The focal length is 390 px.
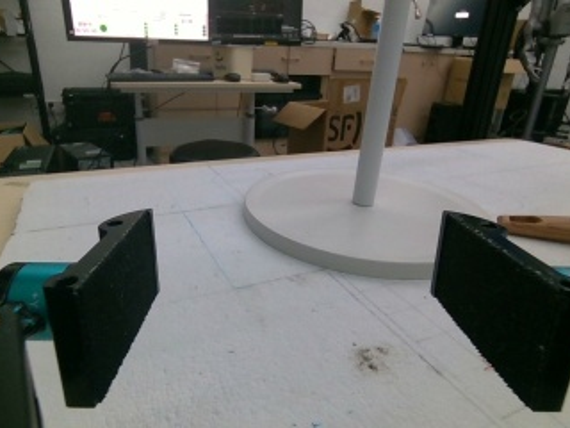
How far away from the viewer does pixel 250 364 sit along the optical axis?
175mm

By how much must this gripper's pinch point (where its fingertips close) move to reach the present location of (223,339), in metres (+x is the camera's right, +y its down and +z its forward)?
(-0.033, 0.056, 0.076)

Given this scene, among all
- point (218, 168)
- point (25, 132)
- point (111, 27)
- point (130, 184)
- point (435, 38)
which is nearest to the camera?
point (130, 184)

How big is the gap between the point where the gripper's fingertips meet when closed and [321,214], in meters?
0.204

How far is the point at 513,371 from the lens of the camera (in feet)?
0.244

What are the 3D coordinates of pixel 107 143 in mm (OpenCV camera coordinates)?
(-1231, -489, 2588)

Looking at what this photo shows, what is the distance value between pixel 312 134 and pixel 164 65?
81.0 centimetres

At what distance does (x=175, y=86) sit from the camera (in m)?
1.491

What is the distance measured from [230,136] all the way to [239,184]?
1.721 metres

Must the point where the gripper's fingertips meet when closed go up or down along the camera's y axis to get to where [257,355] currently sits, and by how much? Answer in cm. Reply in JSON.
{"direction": "down", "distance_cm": 6.0}

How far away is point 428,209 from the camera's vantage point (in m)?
0.339

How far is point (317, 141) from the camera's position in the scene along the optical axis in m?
1.858

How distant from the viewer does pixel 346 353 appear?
0.187 metres

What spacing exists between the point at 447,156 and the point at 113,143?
8.191ft

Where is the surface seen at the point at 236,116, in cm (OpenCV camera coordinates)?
(-26.5, -51.9, 204.9)

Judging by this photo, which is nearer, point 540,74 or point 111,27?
point 111,27

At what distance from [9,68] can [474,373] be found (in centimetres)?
322.9

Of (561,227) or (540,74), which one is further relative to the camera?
(540,74)

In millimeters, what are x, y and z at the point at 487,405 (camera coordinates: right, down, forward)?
(83, 79, 166)

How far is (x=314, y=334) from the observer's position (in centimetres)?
19.8

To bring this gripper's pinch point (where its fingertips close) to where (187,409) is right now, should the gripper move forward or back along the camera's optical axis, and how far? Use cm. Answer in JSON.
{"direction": "forward", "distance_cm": 3.8}

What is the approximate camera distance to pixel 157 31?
1604 mm

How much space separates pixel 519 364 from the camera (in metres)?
0.073

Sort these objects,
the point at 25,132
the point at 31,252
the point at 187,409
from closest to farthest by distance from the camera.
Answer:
the point at 187,409 → the point at 31,252 → the point at 25,132

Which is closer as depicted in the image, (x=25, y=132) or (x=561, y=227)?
(x=561, y=227)

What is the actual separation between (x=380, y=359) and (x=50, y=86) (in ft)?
10.173

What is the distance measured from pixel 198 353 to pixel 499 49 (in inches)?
60.99
